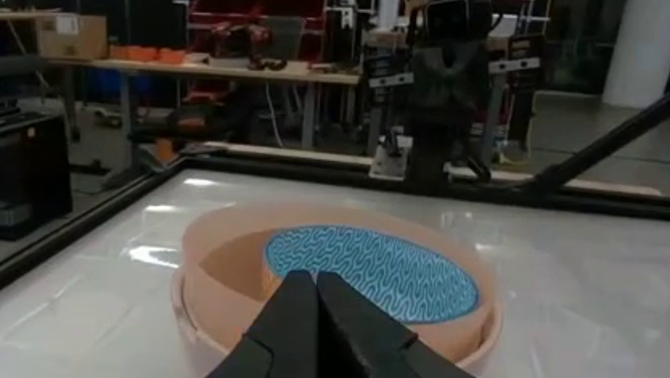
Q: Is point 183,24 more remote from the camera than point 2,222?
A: Yes
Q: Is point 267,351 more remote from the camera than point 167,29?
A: No
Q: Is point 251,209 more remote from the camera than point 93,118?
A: No
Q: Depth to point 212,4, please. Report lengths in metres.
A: 3.68 m
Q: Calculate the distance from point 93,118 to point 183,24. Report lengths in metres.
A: 0.98 m
